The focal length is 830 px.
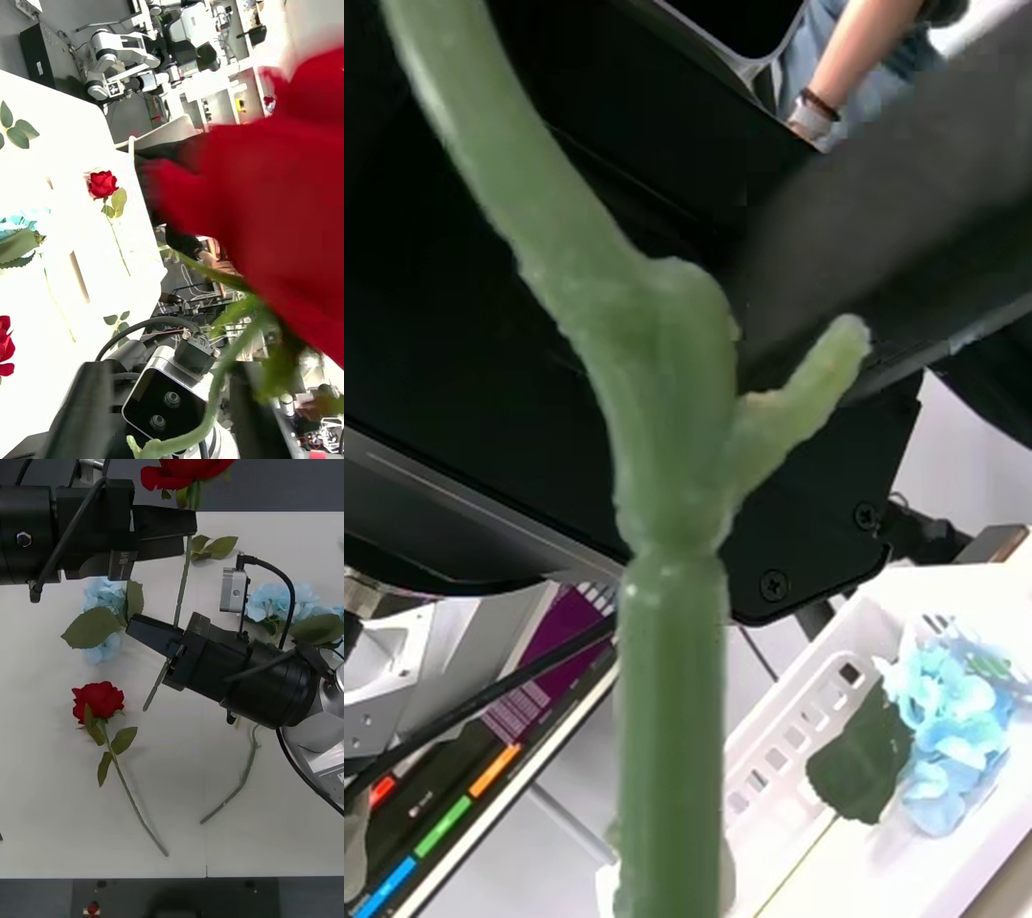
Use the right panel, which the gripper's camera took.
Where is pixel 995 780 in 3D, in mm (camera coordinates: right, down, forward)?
(206, 215, 544)

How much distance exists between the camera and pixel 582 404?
99 millimetres

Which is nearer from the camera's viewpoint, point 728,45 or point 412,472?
point 412,472

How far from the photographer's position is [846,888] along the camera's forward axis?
0.580 metres

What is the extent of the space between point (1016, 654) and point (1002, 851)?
0.144m

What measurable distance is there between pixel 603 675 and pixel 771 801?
1.379 metres

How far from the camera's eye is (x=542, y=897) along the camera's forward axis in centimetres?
211.0

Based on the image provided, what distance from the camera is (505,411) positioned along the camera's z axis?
3.77 inches

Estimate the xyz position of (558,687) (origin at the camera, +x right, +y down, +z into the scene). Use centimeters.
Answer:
(-31.8, 56.4, 197.5)

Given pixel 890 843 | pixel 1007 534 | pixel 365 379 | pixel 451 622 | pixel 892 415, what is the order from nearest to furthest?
pixel 365 379 < pixel 892 415 < pixel 451 622 < pixel 890 843 < pixel 1007 534

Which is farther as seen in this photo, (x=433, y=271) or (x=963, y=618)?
(x=963, y=618)

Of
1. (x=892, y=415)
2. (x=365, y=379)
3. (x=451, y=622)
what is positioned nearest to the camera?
(x=365, y=379)

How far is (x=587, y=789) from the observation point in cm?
211.6

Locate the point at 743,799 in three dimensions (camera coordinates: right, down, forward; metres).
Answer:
(0.049, 0.295, 0.694)

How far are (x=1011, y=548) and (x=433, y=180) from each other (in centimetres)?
85.4

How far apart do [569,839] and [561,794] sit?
148 mm

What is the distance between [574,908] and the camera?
212.4 cm

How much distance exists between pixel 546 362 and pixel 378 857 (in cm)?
184.7

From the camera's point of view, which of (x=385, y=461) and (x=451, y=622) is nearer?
(x=385, y=461)

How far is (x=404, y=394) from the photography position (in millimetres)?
92

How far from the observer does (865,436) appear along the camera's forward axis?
11.5cm

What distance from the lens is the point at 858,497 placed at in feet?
0.371
